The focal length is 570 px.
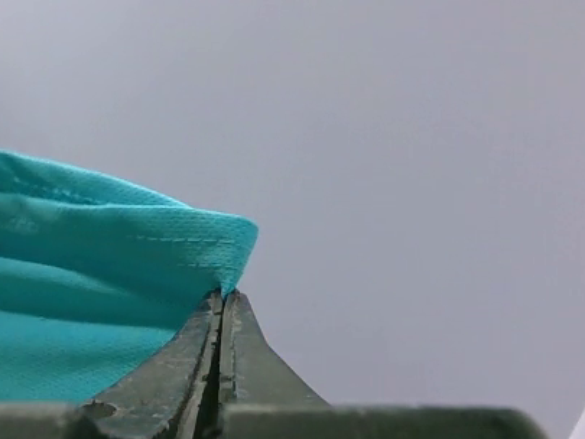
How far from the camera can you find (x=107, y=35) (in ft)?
2.590

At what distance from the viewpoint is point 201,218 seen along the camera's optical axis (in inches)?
5.70

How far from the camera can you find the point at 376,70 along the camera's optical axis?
690 millimetres

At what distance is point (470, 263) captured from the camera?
2.217 ft

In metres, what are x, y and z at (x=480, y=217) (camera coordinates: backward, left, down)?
(-0.670, -0.213, -0.002)

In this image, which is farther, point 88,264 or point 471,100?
point 471,100

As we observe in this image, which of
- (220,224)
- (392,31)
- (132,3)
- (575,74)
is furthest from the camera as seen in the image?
(132,3)

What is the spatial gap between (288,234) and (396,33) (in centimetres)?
27.3

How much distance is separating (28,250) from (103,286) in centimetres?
2.8

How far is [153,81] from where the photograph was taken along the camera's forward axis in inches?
30.42

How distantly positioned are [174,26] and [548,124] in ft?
1.570

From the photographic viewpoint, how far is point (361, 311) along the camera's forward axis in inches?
28.08

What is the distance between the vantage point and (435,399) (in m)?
0.694

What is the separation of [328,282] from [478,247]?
0.182 m

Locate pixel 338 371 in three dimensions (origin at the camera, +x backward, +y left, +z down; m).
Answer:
(-0.725, -0.058, 0.194)

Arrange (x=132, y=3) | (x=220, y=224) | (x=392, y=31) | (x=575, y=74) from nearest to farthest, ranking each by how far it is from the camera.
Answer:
1. (x=220, y=224)
2. (x=575, y=74)
3. (x=392, y=31)
4. (x=132, y=3)

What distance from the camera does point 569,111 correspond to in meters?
0.640

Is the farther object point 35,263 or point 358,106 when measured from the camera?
point 358,106

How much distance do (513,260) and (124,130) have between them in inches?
20.87

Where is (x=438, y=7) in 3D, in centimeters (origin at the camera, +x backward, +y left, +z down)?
(-66.7, -16.5, -24.1)

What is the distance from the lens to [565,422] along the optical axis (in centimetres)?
66.0

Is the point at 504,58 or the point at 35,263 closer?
the point at 35,263

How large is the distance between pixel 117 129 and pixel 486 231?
0.504m
